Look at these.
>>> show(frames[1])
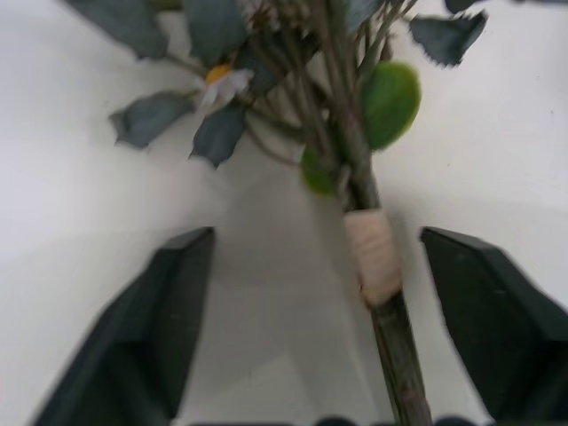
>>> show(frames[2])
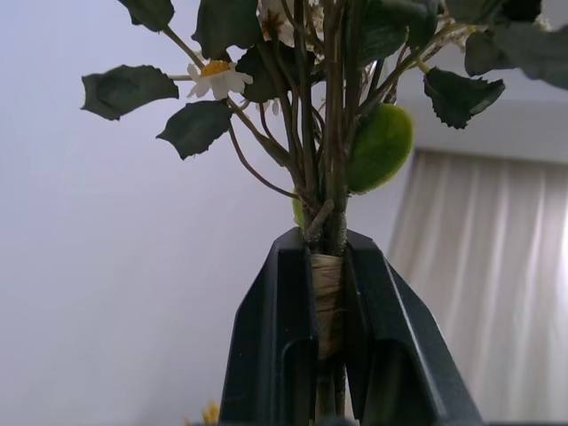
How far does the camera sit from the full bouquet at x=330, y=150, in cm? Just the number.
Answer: 9.2
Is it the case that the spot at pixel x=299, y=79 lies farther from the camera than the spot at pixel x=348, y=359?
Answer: yes
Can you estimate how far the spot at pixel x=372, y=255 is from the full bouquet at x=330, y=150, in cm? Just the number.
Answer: 2.9
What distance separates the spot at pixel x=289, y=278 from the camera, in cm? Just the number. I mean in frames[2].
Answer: 7.2
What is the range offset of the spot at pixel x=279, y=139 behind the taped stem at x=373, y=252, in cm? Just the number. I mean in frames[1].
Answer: 2.7
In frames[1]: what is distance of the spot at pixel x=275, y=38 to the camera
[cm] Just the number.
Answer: 9.7
